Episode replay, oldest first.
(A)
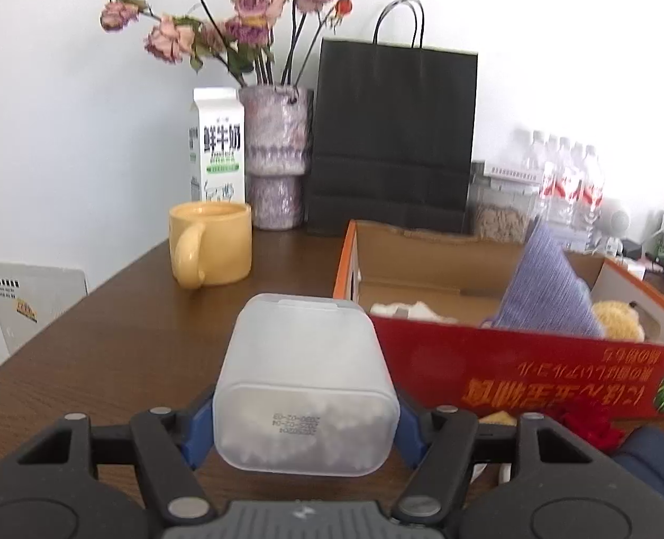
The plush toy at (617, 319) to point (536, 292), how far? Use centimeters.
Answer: 9.0 centimeters
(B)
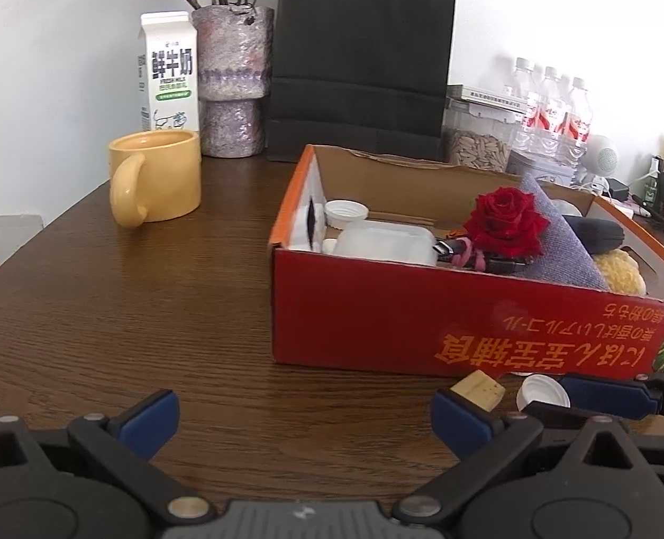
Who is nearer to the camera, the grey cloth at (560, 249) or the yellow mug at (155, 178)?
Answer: The grey cloth
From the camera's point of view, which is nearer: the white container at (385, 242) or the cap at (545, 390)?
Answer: The cap
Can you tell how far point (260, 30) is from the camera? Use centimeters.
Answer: 48.7 centimeters
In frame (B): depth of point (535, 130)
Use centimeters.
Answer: 59.9 centimeters
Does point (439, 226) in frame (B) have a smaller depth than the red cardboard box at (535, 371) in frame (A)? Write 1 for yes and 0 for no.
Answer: 0
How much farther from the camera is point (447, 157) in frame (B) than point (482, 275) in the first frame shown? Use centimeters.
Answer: 15.0 centimeters
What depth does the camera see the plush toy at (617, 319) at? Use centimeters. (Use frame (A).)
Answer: 26.4 centimeters
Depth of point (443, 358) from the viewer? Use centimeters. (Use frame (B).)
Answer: 20.0 centimeters
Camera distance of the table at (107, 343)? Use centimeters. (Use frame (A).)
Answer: 29.1 centimeters
